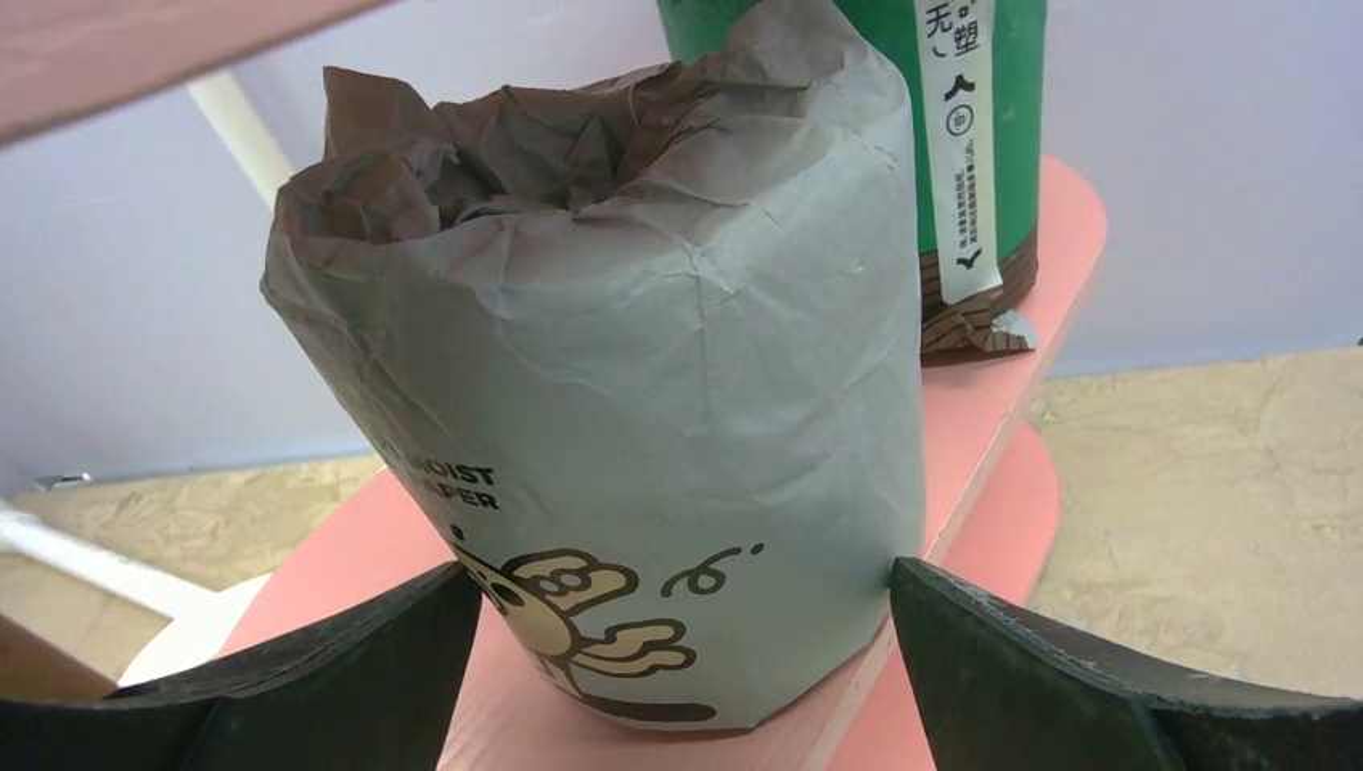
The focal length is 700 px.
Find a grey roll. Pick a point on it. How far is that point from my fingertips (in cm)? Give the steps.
Where the fingertips would meet: pixel (683, 566), depth ≈ 14.6 cm
Grey roll: pixel (627, 370), depth ≈ 8.6 cm
Forward = object depth − fingertip depth = 8.6 − 14.6 = -6.0 cm
Right of the fingertips ≈ -0.6 cm
Down from the fingertips ≈ -3.9 cm
Total distance = √(forward² + right² + down²) = √((-6.0)² + (-0.6)² + (-3.9)²) = 7.2 cm
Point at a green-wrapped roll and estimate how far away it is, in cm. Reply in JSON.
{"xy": [1010, 137], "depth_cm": 20.8}
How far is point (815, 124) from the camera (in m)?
0.093
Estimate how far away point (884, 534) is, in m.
0.136
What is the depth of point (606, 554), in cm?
10.6
